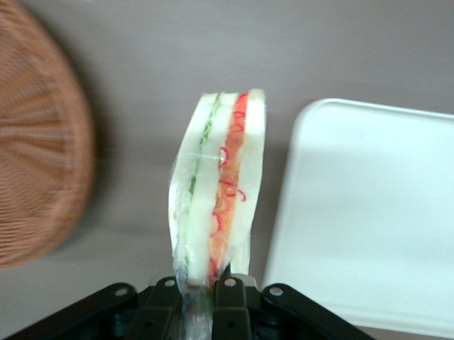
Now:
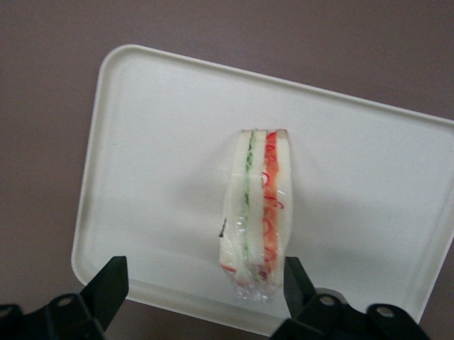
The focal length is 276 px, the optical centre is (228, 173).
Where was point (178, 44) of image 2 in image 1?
[369, 91]
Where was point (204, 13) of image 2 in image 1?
[397, 59]
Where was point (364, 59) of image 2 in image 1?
out of view
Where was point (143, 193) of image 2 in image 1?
[330, 228]
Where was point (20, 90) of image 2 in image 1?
hidden
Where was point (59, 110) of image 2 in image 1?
hidden
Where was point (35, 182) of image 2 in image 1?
hidden
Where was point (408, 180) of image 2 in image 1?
out of view
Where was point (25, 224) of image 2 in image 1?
hidden
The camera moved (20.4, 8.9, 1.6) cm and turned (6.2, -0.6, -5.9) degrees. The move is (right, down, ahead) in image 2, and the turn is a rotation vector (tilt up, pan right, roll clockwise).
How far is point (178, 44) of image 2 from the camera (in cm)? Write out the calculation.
Same point in image 1: (369, 91)
Lens distortion: small
Without the rotation = (369, 91) rotated by (-6.2, 0.6, 5.9) degrees = (375, 137)
Parallax in x = 375 - 178 = 197 px
Pixels from centre = 375 - 228 = 147 px
Depth = (focal length * move right - pixels from centre * move ahead) / parallax = (276 * 20.4 - 147 * 1.6) / 197 = (5630.4 - 235.2) / 197 = 5395.2 / 197 = 27.4 cm
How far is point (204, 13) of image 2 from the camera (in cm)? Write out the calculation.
Same point in image 1: (397, 59)
Lens distortion: small
Without the rotation = (397, 59) rotated by (-6.2, 0.6, 5.9) degrees = (404, 109)
Parallax in x = 404 - 204 = 200 px
Pixels from centre = 404 - 228 = 176 px
Depth = (focal length * move right - pixels from centre * move ahead) / parallax = (276 * 20.4 - 176 * 1.6) / 200 = (5630.4 - 281.6) / 200 = 5348.8 / 200 = 26.7 cm
